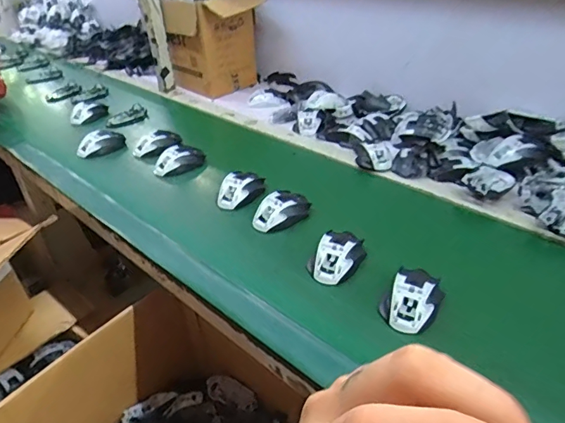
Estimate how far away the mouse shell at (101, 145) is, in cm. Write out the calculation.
Endpoints: (77, 149), (125, 140)
Actual span ≈ 11.9 cm
Span in pixels = √((125 − 77)² + (149 − 140)²) = 49 px
Focal length ≈ 450 px
Distance = focal length × actual span / span in pixels = 450 × 11.9 / 49 = 109.3 cm
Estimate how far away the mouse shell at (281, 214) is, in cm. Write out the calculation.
Endpoints: (252, 226), (305, 197)
Actual span ≈ 10.9 cm
Span in pixels = √((305 − 252)² + (226 − 197)²) = 60 px
Distance = focal length × actual span / span in pixels = 450 × 10.9 / 60 = 81.8 cm
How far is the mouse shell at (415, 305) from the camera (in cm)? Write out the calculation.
Endpoints: (426, 271), (395, 331)
Actual span ≈ 9.4 cm
Span in pixels = √((426 − 395)² + (331 − 271)²) = 68 px
Distance = focal length × actual span / span in pixels = 450 × 9.4 / 68 = 62.2 cm
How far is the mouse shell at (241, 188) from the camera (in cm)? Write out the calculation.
Endpoints: (218, 190), (265, 190)
Actual span ≈ 9.1 cm
Span in pixels = 265 − 218 = 47 px
Distance = focal length × actual span / span in pixels = 450 × 9.1 / 47 = 87.1 cm
